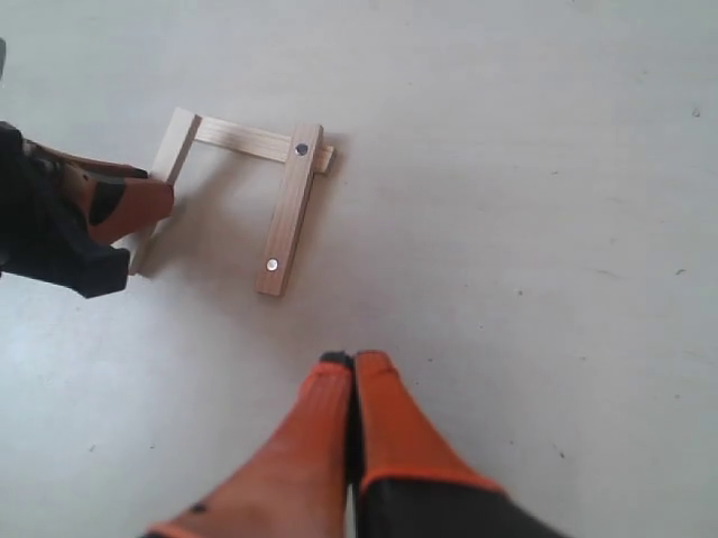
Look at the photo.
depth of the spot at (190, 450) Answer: 317 mm.
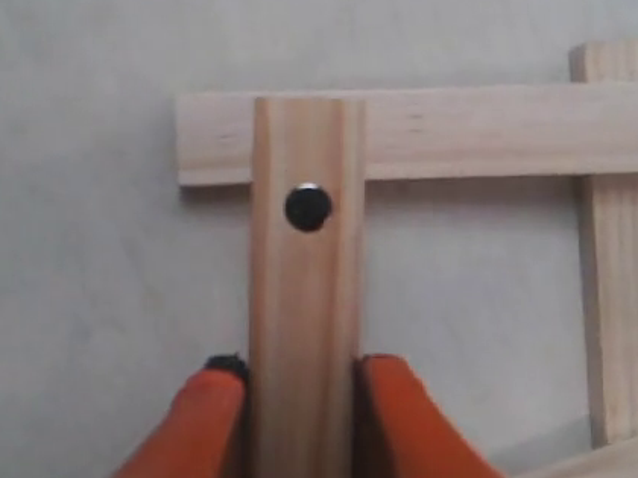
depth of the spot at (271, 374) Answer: 107 mm.
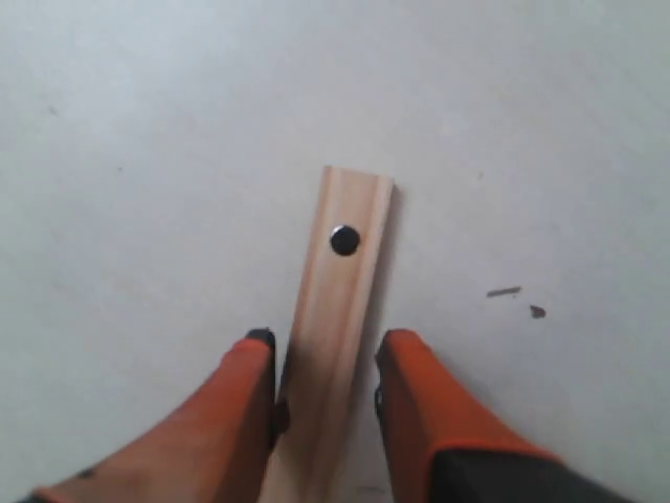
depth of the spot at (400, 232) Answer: 129 mm.
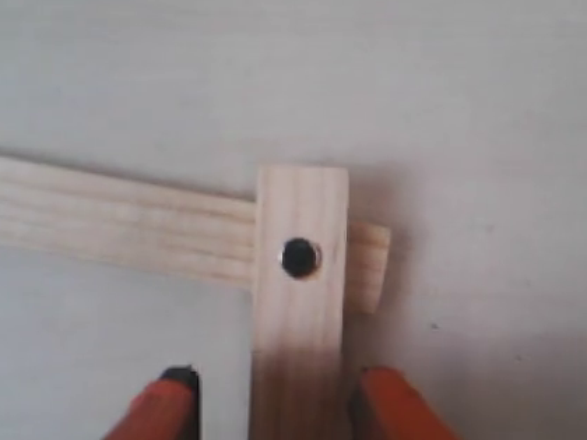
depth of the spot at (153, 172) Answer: 142 mm.
